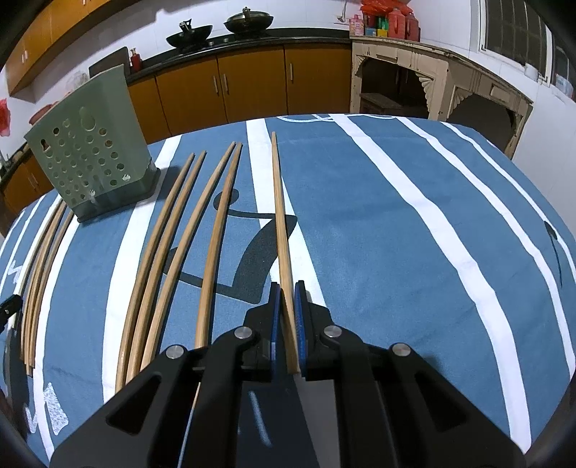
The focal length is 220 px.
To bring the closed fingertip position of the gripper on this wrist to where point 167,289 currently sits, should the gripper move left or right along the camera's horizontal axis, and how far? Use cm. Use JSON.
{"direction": "left", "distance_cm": 8.1}

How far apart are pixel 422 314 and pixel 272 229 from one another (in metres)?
0.122

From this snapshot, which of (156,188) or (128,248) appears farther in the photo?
(156,188)

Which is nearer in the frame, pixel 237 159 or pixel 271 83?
pixel 237 159

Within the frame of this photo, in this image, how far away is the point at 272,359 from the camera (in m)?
0.066

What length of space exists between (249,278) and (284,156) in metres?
0.150

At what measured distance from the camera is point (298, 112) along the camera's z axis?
4.180ft

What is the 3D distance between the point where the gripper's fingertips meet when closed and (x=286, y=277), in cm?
1.2

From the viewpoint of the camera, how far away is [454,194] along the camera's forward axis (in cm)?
18.8

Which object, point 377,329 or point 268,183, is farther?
point 268,183

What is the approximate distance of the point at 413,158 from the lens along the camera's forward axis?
0.235 m

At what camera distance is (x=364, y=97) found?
101.3cm

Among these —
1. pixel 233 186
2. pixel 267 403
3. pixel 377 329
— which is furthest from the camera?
pixel 233 186

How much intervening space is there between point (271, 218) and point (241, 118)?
130.6 centimetres

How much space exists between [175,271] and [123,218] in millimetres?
113

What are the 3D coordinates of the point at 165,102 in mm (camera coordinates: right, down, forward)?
(-736, -791, 1015)

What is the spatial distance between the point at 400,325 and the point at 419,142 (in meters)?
0.278

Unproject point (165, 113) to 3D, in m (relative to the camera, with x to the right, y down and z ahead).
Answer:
(-0.755, -0.740, 1.068)

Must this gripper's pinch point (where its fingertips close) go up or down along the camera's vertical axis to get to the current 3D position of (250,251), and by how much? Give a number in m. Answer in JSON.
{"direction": "up", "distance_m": 0.024}

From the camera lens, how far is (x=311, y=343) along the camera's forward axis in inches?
2.77

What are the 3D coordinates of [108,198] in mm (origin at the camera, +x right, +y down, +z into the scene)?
(-201, -39, 187)

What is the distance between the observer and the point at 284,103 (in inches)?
47.67

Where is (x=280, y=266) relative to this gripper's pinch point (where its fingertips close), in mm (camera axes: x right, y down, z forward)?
(-6, -16, 11)

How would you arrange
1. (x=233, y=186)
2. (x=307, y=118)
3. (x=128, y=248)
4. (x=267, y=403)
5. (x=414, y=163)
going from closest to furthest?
(x=267, y=403), (x=128, y=248), (x=233, y=186), (x=414, y=163), (x=307, y=118)

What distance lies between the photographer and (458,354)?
0.092 metres

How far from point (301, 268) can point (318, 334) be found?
69 mm

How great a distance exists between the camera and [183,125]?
3.833 ft
